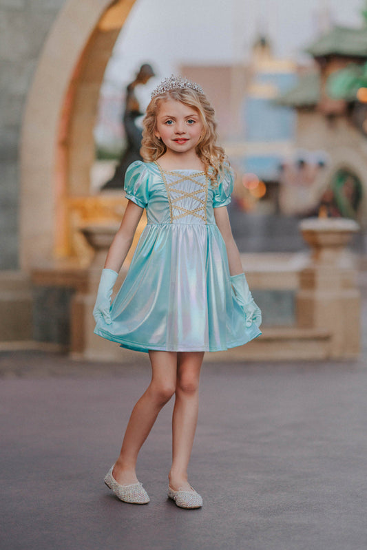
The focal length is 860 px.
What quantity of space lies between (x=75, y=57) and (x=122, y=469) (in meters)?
6.07

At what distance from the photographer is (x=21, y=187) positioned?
28.5 feet

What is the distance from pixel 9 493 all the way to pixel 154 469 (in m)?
0.73

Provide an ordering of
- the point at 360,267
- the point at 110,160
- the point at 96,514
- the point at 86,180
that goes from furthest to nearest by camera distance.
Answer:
1. the point at 110,160
2. the point at 360,267
3. the point at 86,180
4. the point at 96,514

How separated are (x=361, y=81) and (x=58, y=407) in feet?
84.9

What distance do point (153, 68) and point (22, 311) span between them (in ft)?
10.3

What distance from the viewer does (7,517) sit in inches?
129

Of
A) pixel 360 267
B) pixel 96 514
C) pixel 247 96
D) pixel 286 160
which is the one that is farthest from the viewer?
pixel 247 96

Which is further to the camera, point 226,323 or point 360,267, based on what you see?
point 360,267

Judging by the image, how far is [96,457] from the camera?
4207 millimetres

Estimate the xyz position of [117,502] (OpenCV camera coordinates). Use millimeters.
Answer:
(-270, 928, 3494)

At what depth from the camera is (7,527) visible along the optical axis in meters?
3.16

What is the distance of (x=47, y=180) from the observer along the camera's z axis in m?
8.83

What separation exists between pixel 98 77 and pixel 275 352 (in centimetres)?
479

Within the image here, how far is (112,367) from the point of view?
23.7ft

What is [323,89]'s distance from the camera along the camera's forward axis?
30.8m

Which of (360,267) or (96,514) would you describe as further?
(360,267)

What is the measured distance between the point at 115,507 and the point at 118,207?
23.3 feet

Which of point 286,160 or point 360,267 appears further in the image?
point 286,160

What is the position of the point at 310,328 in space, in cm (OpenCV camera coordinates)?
(120, 50, 804)

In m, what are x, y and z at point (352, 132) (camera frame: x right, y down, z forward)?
(5.96, -5.04, 30.25)

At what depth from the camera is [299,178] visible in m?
31.6

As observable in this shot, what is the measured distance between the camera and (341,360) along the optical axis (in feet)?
25.6
